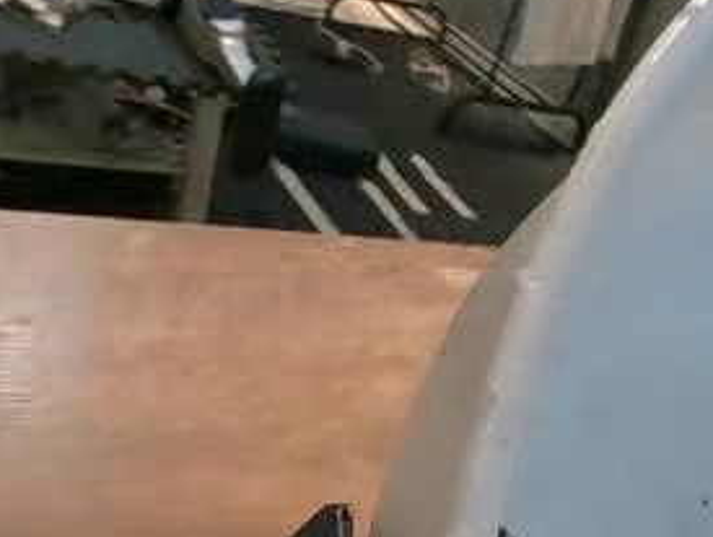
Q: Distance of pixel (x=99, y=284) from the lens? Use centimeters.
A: 45.4 cm
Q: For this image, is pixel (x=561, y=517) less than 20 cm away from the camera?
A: Yes
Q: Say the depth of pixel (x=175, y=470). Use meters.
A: 0.365 m
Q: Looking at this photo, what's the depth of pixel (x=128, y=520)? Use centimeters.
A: 33.5 cm
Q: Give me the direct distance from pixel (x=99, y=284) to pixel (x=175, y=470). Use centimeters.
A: 11.9 cm
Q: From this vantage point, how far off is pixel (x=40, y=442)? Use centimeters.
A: 35.5 cm
